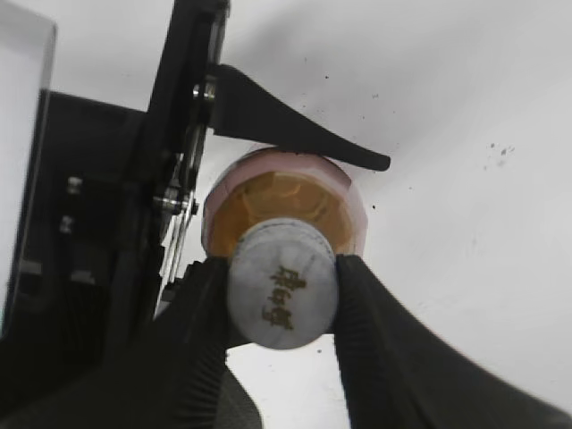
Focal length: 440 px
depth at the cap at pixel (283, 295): 3.8 inches
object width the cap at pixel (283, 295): 1.0 inches
